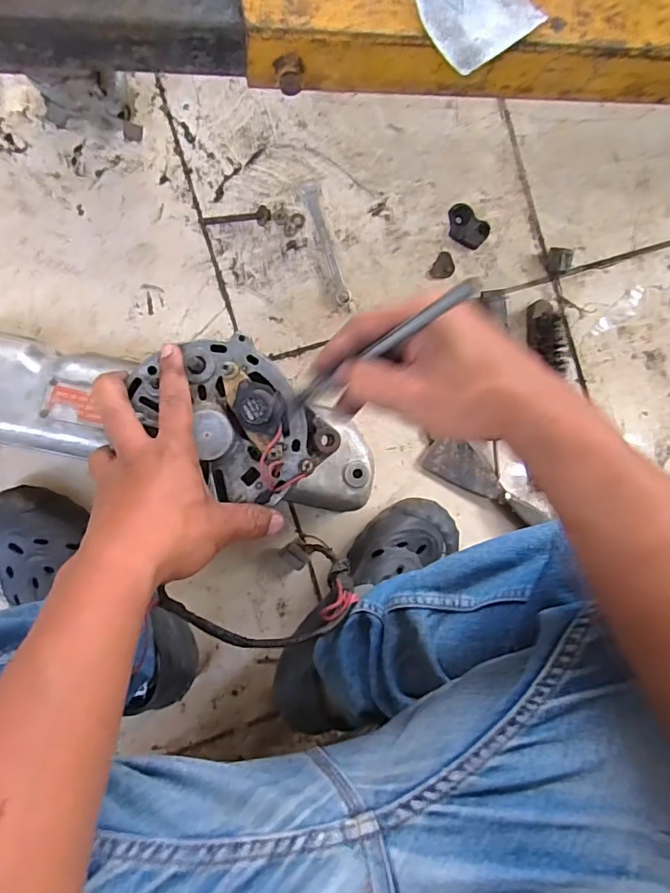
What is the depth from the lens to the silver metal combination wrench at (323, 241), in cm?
60.6
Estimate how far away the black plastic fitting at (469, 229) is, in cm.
63.1
